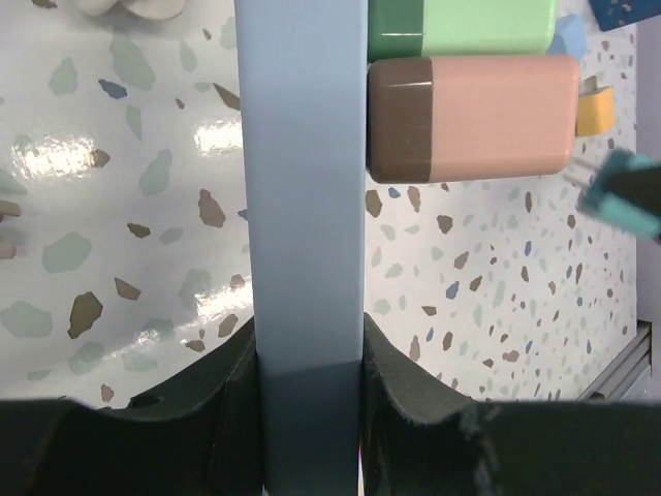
Range to the pink plug at <485, 119>?
[A] 37 cm
[B] 18 cm
[C] 78 cm
[D] 9 cm
Answer: [D]
Where along the depth axis is the pale blue power strip at <305, 155>, counting from the camera?
[A] 6 cm
[B] 8 cm
Answer: [B]
Quick one: depth of the green plug at <465, 26>?
[A] 9 cm
[B] 15 cm
[C] 5 cm
[D] 3 cm
Answer: [A]
Estimate the distance from the camera to point <350, 57>.
[A] 16 cm
[B] 11 cm
[C] 8 cm
Answer: [C]
distance camera point <403, 54>
[A] 5 cm
[B] 9 cm
Answer: [B]
Distance between point <627, 250> and point <562, 96> please
[A] 40 cm
[B] 60 cm
[C] 27 cm
[D] 90 cm
Answer: [B]
Point <142, 269> vs point <338, 23>: is the first one farther from the camera?
[A] Yes
[B] No
Answer: [A]
How far into the scene is point <93, 326>, counting from the camera?
[A] 18 cm
[B] 31 cm
[C] 55 cm
Answer: [A]
